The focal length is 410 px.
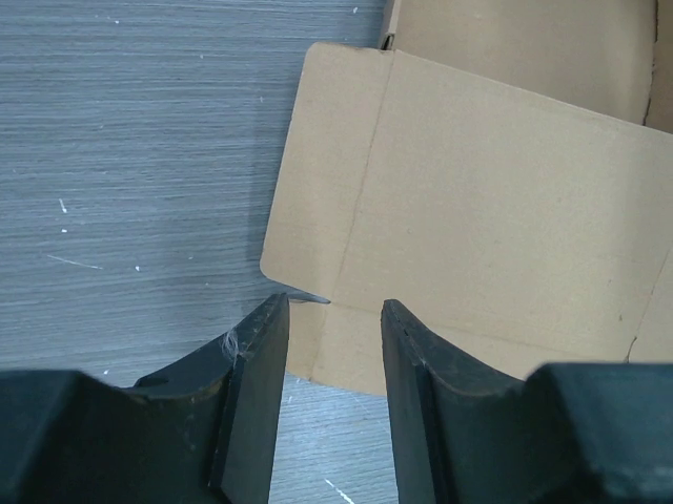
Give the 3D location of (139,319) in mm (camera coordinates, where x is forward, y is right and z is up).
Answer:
(283, -137, -46)

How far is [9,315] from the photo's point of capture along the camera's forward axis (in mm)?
271

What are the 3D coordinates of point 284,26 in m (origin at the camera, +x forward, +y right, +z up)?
(0.326, -0.042, 0.181)

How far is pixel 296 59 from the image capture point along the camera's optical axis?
1.064 feet

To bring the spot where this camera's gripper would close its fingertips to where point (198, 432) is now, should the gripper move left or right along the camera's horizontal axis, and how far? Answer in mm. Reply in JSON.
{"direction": "left", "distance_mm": 18}

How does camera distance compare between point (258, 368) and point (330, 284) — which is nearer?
point (258, 368)

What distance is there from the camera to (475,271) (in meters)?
0.33

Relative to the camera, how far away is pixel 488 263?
327mm

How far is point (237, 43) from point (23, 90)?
0.15m

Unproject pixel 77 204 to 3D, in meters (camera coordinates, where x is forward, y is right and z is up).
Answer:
(0.286, -0.182, 0.035)

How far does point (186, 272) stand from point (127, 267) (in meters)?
0.04

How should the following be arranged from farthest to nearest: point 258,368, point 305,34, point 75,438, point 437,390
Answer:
point 305,34
point 258,368
point 437,390
point 75,438

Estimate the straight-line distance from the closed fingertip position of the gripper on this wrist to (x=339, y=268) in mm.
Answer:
159

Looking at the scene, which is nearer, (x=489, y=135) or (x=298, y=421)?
(x=298, y=421)

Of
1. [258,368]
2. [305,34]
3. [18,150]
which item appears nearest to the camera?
[258,368]

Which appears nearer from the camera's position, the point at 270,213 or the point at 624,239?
the point at 270,213

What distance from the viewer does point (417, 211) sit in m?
0.32

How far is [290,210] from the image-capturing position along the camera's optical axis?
0.31 m

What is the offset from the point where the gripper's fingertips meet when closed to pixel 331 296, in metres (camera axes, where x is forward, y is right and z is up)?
(0.156, -0.002, -0.015)

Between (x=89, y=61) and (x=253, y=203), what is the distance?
0.16 metres

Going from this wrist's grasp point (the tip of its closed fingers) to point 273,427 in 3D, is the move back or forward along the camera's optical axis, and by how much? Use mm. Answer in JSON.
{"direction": "back", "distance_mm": 31}

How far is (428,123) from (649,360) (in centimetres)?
27.0

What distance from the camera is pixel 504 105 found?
0.33 m

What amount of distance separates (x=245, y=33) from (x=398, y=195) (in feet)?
0.57

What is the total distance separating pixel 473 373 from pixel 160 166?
11.09 inches

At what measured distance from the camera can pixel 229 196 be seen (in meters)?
0.30

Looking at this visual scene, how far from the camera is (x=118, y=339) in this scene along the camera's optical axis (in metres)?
0.28
